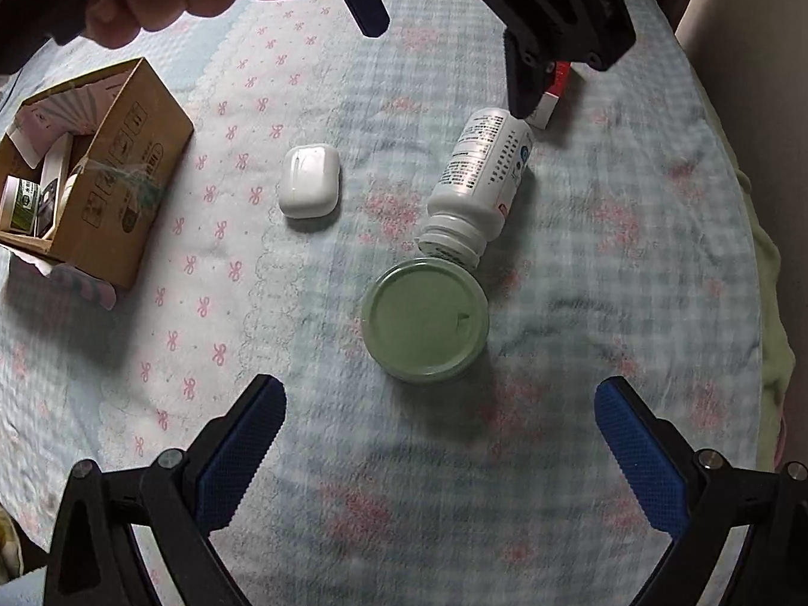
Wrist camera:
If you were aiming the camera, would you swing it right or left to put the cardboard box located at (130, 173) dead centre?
left
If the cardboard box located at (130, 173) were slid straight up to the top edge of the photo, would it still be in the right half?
no
